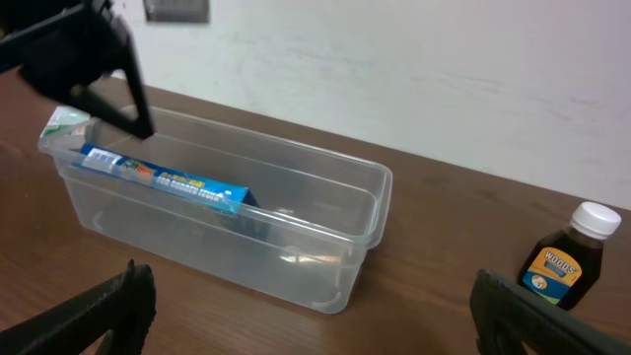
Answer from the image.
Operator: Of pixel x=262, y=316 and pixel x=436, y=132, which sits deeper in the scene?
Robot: pixel x=436, y=132
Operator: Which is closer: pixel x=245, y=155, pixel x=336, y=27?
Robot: pixel x=245, y=155
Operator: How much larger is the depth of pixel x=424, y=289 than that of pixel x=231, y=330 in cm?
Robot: 6.2 centimeters
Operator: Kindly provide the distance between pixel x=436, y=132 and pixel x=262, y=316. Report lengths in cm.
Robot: 44.2 centimeters
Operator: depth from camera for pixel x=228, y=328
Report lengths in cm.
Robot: 25.7 centimeters
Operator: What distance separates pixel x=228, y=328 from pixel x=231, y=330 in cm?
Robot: 0.3 centimeters
